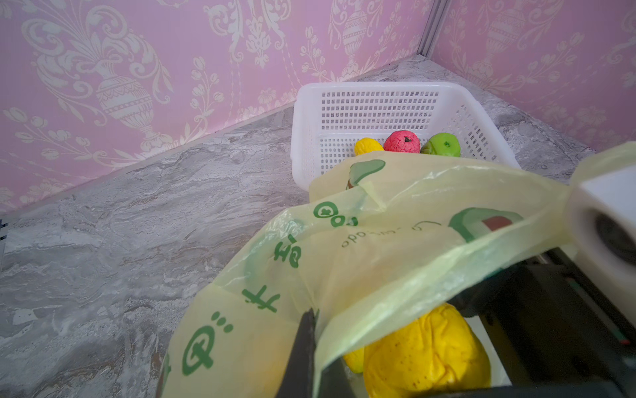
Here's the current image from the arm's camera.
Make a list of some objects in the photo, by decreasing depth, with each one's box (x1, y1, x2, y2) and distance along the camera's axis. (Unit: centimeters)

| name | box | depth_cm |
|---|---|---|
| white plastic basket | [291, 82, 519, 190] | 50.7 |
| yellow wrinkled fruit | [354, 138, 384, 156] | 44.4 |
| red fruit | [384, 130, 420, 153] | 43.5 |
| green fruit | [420, 133, 461, 157] | 41.2 |

